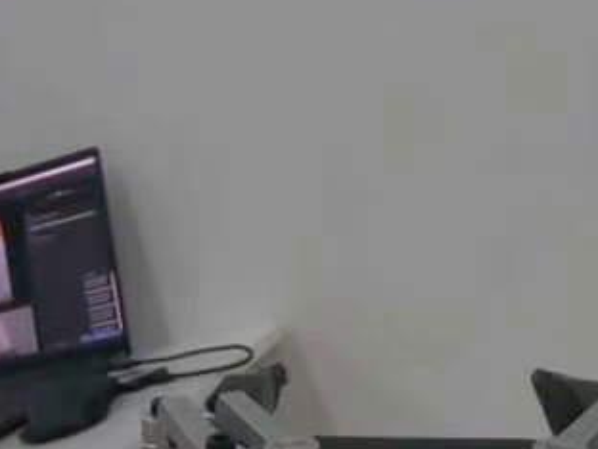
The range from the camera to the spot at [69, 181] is 80.4 centimeters.
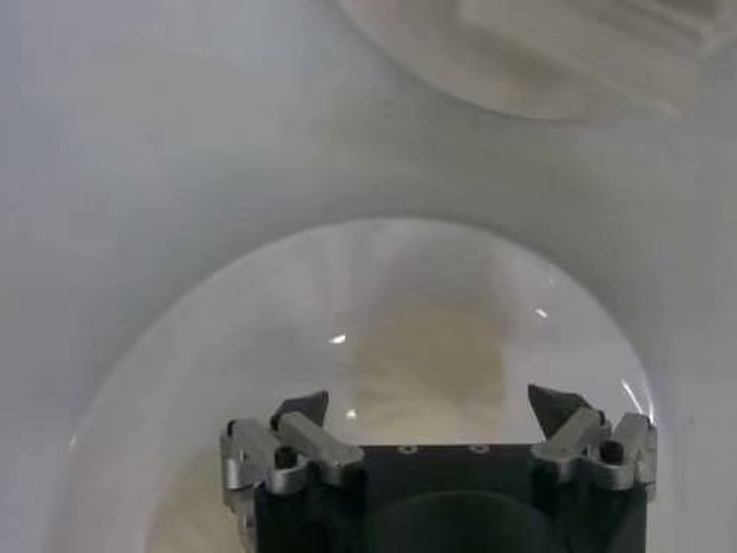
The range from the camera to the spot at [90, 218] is 24.0 centimeters.
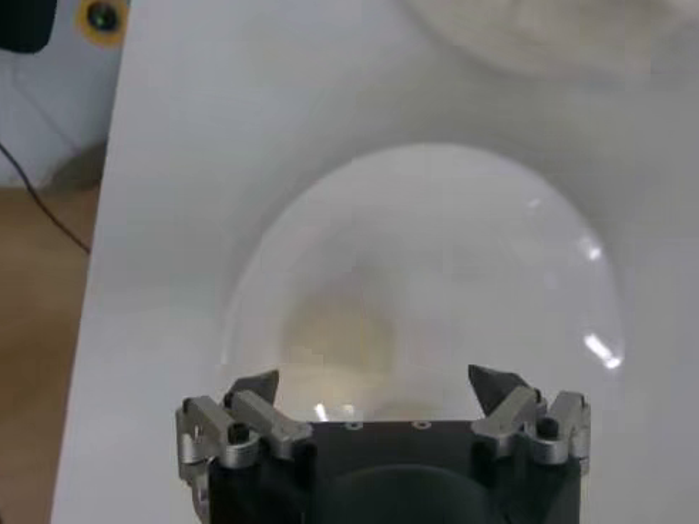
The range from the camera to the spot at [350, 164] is 34.4 centimeters.
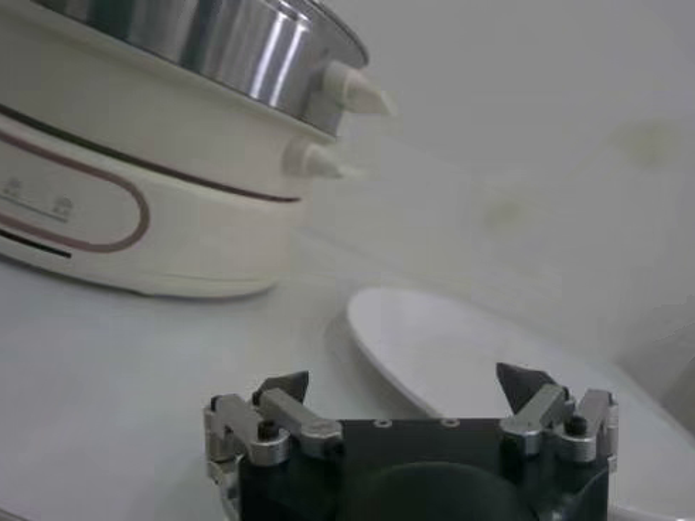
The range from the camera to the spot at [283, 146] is 33.1 centimeters.
